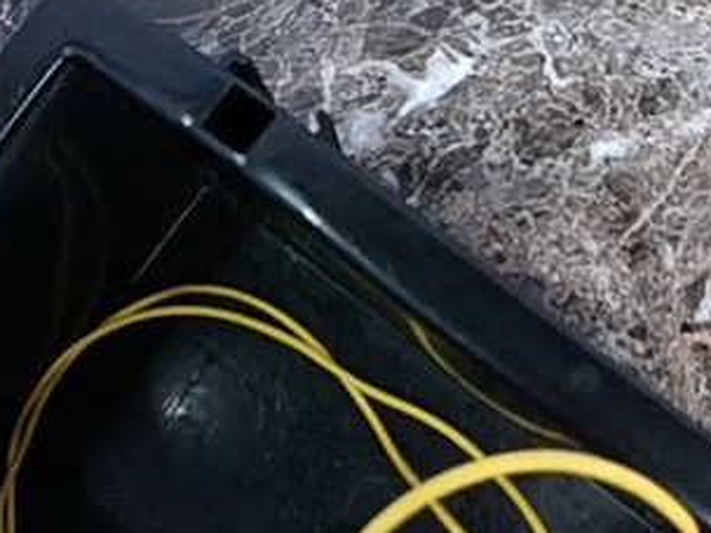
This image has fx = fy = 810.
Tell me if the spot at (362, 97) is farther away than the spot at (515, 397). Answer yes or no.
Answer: Yes.
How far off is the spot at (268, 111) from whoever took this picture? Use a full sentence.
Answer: The distance from the camera to the spot at (268, 111) is 9.8 centimetres.
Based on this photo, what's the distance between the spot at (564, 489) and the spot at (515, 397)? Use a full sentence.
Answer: The real-world distance between the spot at (564, 489) and the spot at (515, 397) is approximately 7.6 centimetres.
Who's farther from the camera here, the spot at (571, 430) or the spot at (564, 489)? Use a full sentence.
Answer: As for the spot at (571, 430) and the spot at (564, 489), the farther away is the spot at (564, 489).
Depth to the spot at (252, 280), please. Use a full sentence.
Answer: Seen from the camera, the spot at (252, 280) lies at a depth of 17.2 centimetres.
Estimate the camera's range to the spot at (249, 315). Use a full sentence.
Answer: The range from the camera to the spot at (249, 315) is 17.1 centimetres.
